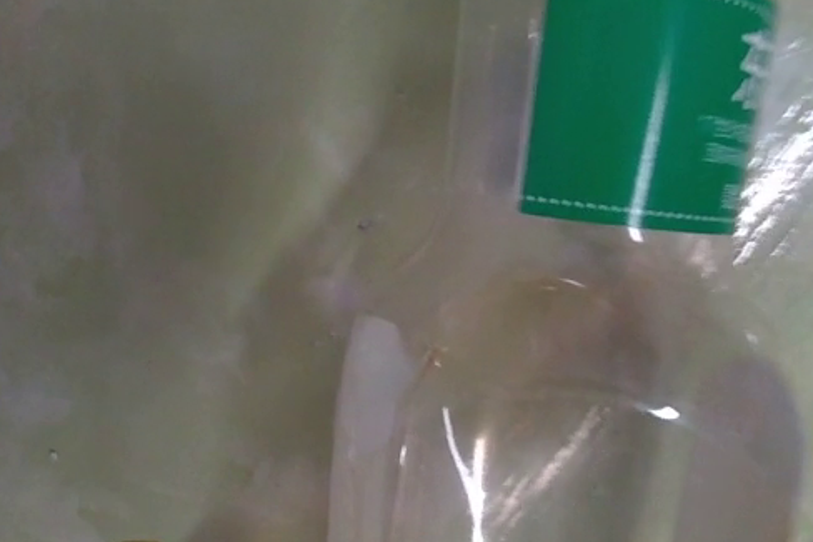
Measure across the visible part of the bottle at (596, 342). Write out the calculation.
Real size ~ 7.2 cm
Endpoints: (430, 310), (781, 379)
Size in the image = sqrt((781 - 430)**2 + (379 - 310)**2) = 358 px
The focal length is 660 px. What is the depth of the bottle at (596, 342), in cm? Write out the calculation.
Depth = focal length * real size / size in the image = 660 * 7.2 / 358 = 13.3 cm
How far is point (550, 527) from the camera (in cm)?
14.3
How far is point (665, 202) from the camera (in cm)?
7.3
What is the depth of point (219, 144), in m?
0.120
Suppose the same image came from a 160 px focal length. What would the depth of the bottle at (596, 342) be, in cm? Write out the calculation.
Depth = focal length * real size / size in the image = 160 * 7.2 / 358 = 3.2 cm
